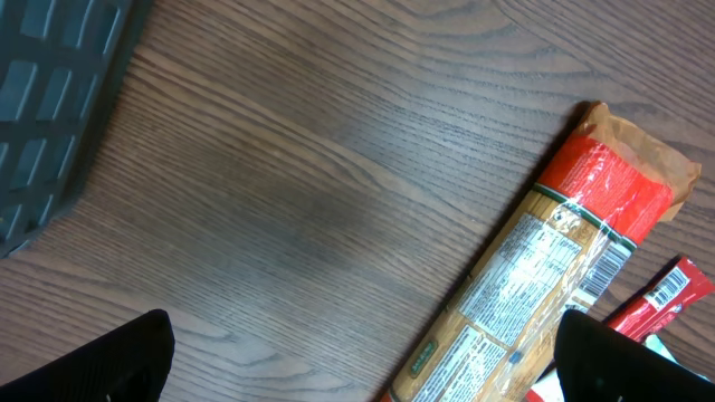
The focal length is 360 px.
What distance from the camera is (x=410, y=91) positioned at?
24.0cm

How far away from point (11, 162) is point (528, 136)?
0.942 feet

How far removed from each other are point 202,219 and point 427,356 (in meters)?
0.185

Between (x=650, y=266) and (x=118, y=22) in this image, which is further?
(x=650, y=266)

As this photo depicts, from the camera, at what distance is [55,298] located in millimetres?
263

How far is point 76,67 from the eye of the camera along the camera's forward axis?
0.571 ft

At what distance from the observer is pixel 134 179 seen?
0.247 m

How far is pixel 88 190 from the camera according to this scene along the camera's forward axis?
0.247 meters

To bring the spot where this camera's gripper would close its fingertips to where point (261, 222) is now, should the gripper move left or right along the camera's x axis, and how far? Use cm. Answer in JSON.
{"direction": "left", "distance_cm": 6.7}

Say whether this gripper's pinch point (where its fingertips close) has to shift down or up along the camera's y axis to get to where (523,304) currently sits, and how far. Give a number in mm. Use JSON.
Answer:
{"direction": "down", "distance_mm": 33}

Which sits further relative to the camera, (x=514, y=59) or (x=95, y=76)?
(x=514, y=59)

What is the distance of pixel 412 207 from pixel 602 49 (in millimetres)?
164

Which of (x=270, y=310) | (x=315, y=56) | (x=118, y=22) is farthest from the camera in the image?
(x=270, y=310)

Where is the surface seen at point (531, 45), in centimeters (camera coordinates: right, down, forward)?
(11.3, -10.4, 23.7)

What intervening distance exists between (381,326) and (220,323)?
0.120m

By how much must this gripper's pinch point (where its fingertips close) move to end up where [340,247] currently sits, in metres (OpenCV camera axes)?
(-0.013, -0.001, 0.165)

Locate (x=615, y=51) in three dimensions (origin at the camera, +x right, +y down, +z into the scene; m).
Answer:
(0.171, -0.101, 0.240)

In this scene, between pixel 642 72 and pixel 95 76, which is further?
pixel 642 72

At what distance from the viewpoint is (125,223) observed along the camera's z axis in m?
0.253

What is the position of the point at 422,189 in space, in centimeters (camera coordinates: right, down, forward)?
(4.4, -0.9, 25.4)

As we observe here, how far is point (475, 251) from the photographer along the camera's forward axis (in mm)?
264

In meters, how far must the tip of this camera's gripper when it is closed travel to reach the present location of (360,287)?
0.174

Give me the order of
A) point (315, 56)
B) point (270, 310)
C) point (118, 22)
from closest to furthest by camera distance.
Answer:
point (118, 22), point (315, 56), point (270, 310)

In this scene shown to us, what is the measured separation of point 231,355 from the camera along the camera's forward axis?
0.904 feet

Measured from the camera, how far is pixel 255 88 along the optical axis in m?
0.237

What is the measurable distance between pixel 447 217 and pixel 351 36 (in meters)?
0.138

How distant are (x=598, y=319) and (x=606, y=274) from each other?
58mm
